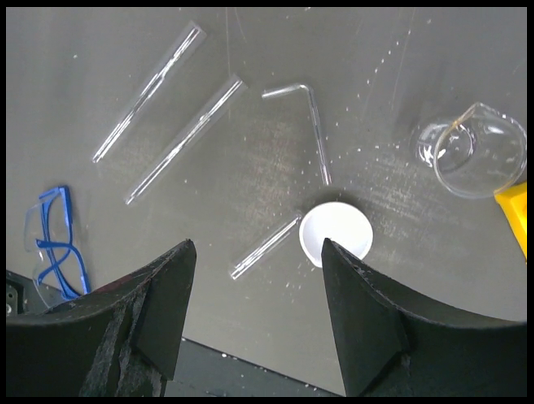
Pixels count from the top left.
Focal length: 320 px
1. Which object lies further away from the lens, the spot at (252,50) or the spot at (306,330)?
The spot at (306,330).
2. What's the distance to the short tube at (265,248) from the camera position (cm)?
33.4 centimeters.
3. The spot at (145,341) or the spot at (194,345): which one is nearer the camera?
The spot at (145,341).
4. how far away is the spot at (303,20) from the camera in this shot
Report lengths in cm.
27.3 centimeters.
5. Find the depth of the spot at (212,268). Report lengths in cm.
35.4 centimeters.
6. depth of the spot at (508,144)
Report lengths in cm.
20.9 centimeters.
